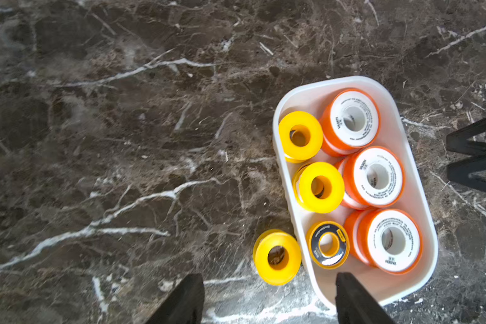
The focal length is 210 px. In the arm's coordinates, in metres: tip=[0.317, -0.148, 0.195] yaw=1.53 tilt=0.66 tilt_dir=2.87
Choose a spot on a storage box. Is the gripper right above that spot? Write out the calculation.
Storage box: at (415, 188)
Where the gripper would land: (243, 230)
Error right in the image ≈ 0.209 m
Error up in the image ≈ 0.051 m
Image right, in the arm's axes = (cos(yaw), sin(yaw)) = (cos(1.53), sin(1.53)) = (0.041, 0.999)
Image up, in the arm's axes = (-sin(yaw), cos(yaw)) = (-0.999, 0.041)
Move = error right × image right + error up × image up = 0.209 × (0.041, 0.999) + 0.051 × (-0.999, 0.041) = (-0.042, 0.211) m
Goal = tip + move = (0.317, -0.148) + (-0.042, 0.211) = (0.275, 0.063) m
Length of the move = √((-0.042)² + 0.211²) = 0.215 m
Lined up (within 0.02 m)? 0.215 ≥ 0.02, so no
